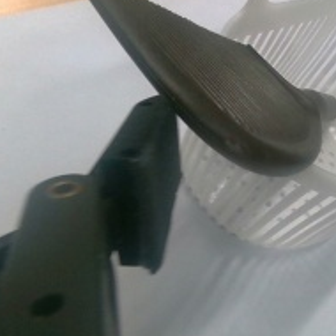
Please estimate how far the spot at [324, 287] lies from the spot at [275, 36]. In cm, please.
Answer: 13 centimeters
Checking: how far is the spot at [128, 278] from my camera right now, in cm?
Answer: 18 centimeters
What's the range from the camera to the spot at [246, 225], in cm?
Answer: 18 centimeters
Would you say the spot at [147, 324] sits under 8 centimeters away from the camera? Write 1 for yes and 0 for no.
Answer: 0
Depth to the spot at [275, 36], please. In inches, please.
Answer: 7 inches
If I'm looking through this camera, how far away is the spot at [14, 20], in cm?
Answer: 24 centimeters
